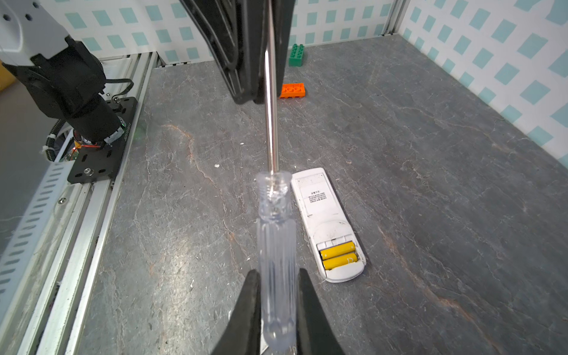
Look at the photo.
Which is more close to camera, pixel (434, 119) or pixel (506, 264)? pixel (506, 264)
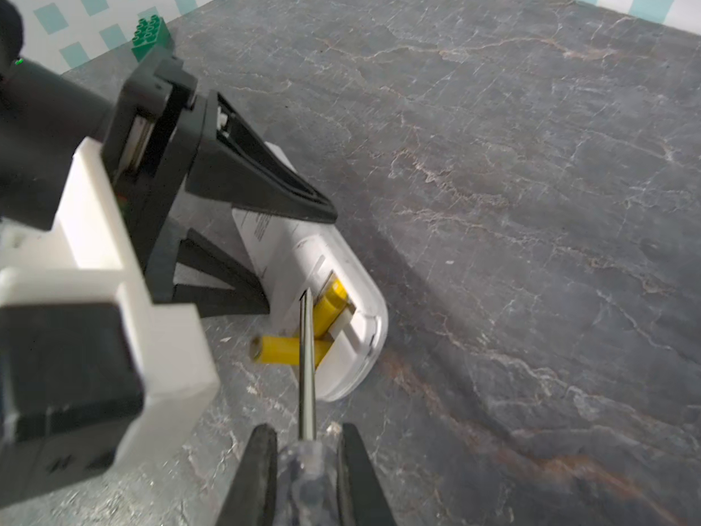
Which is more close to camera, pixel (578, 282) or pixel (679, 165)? pixel (578, 282)
